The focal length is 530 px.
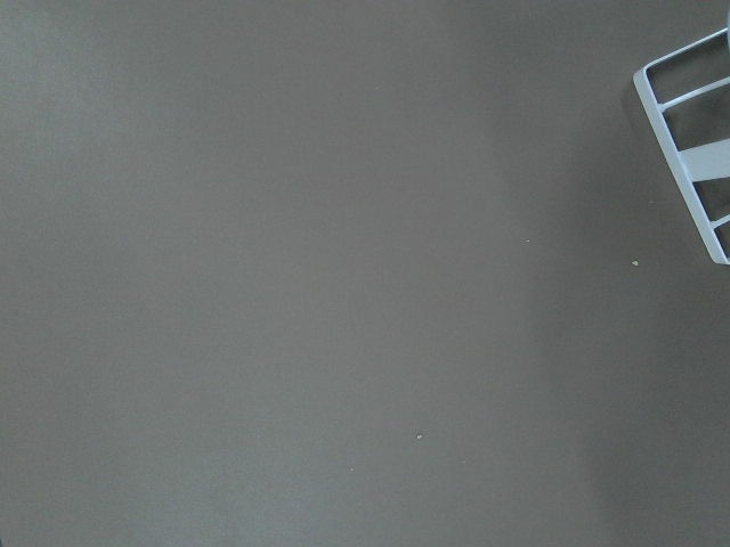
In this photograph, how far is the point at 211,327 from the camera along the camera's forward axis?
0.35 m

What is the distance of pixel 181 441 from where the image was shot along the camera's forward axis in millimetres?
363

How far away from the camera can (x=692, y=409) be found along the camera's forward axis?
34.1 centimetres

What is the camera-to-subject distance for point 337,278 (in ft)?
1.14

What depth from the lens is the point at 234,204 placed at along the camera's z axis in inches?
13.65

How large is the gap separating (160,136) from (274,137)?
75 mm

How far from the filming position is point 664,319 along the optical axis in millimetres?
337

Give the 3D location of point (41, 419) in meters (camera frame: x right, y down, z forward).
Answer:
(-0.225, 0.100, 0.368)

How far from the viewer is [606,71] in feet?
1.07

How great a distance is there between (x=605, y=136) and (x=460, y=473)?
0.775 ft

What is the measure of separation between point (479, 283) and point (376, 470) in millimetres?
143

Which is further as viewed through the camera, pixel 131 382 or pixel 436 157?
pixel 131 382

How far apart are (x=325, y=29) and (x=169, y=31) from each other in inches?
3.97

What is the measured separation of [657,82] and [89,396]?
42.3cm

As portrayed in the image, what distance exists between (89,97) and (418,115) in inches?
8.44

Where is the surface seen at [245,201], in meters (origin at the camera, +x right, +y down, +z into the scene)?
(-0.078, -0.049, 0.346)

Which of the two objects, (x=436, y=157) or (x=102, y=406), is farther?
(x=102, y=406)

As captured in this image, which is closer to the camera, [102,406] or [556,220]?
[556,220]

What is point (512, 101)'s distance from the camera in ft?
1.09

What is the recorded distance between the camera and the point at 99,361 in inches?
14.23

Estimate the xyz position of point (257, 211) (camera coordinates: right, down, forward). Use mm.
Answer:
(-71, -43, 346)
